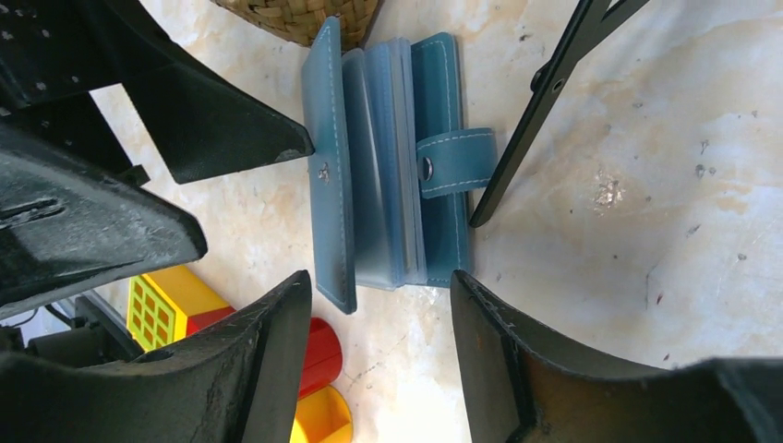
Does the ray from the fingers go within 40 millimeters of the card holder at <398, 163>? Write 1 for yes and 0 for no. 1
Along the direction of approach, how far does the card holder at <398, 163> lie ahead of the tips? [millimeters] about 38 millimeters
Left/right offset of the thin black stand at <594, 23> with respect to the end effector? [millimeters] right: 51 millimeters
In the direction the fingers point, how far is the thin black stand at <594, 23> ahead of the jaws? [millimeters] about 15 millimeters
